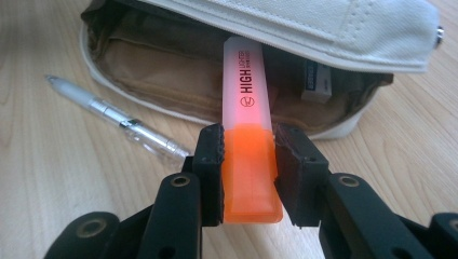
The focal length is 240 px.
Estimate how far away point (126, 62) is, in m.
0.194
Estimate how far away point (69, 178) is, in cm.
15.5
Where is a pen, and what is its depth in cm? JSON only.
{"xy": [159, 145], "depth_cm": 16.0}
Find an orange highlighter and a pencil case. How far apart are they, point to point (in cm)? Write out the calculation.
Orange highlighter: pixel (248, 168), depth ≈ 8.4 cm
Pencil case: pixel (153, 40), depth ≈ 19.9 cm
Gap in the image plane ≈ 11.4 cm
Depth gap = 19.9 - 8.4 = 11.5 cm
Distance = √(gap in the image plane² + depth gap²) = √(11.4² + 11.5²) = 16.2 cm
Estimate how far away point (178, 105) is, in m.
0.176
